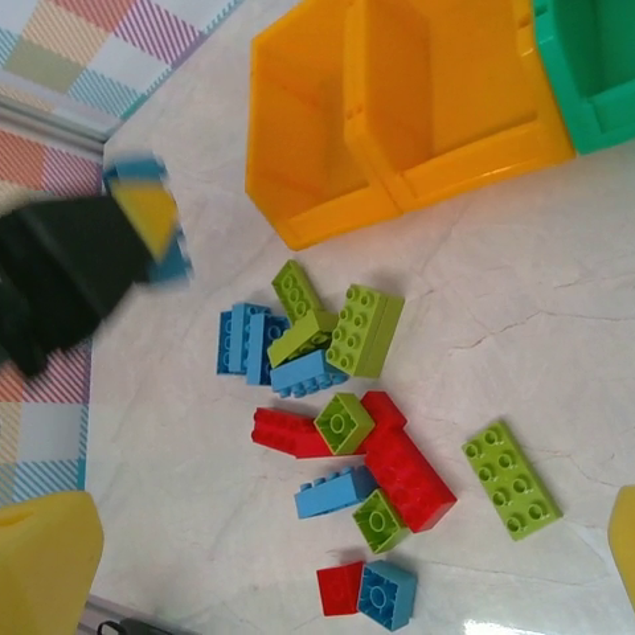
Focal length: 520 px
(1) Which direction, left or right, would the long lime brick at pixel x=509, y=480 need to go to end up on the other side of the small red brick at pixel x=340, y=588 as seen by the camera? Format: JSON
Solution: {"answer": "left"}
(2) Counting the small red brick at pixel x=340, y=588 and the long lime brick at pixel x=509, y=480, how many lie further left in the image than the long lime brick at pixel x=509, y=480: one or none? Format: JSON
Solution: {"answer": "one"}
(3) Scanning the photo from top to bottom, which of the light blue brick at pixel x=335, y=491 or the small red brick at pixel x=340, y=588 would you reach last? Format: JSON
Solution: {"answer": "the small red brick"}
